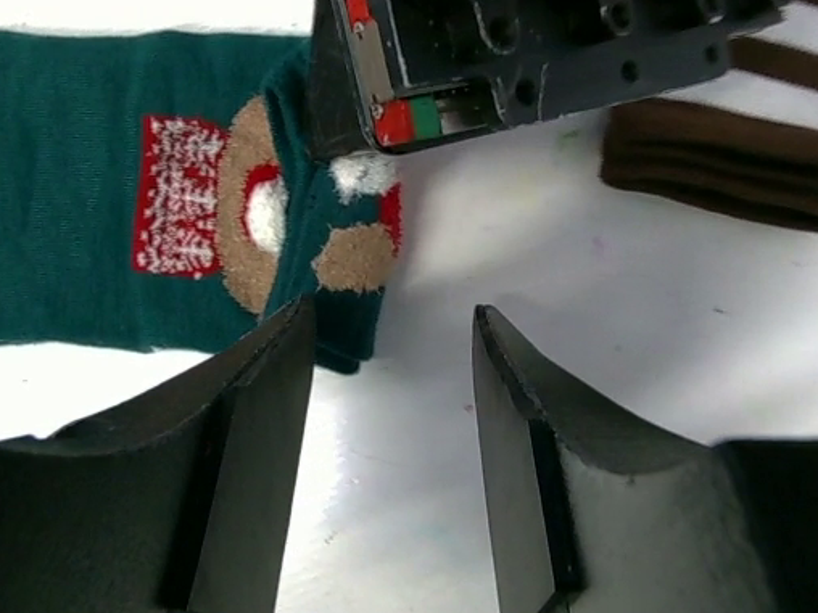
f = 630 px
### What's the distance from the claw tips to the sock @ (115,190)? No need to be exact. Answer in a sentence.
The straight-line distance between the gripper tips and the sock @ (115,190) is 81 mm.

